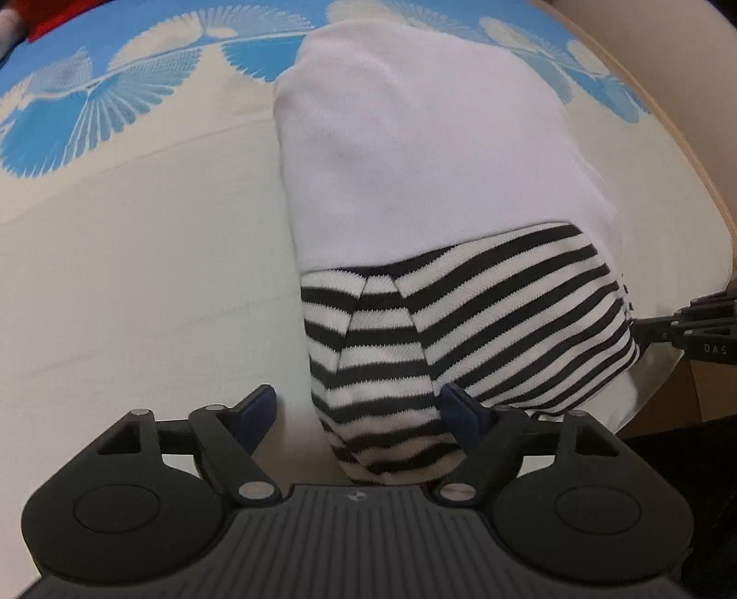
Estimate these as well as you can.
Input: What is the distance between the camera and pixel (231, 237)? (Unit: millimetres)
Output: 229 mm
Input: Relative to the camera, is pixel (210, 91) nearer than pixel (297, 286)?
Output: No
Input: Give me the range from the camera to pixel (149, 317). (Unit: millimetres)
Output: 195 mm
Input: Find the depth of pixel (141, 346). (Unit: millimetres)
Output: 187 mm
